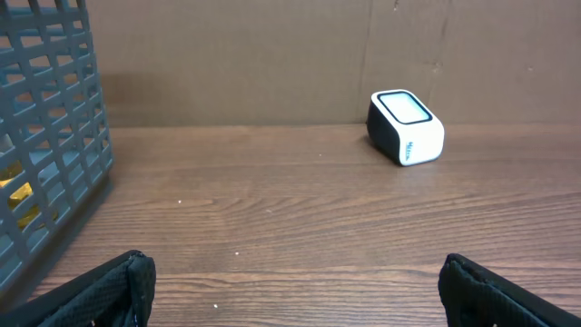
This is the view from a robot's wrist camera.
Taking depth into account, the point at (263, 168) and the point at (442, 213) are 26cm apart.
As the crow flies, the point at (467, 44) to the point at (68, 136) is 66cm.
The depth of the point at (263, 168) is 47cm.
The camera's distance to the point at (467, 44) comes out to 56cm.
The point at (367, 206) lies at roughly 39cm from the camera.
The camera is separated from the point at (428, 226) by 36cm.
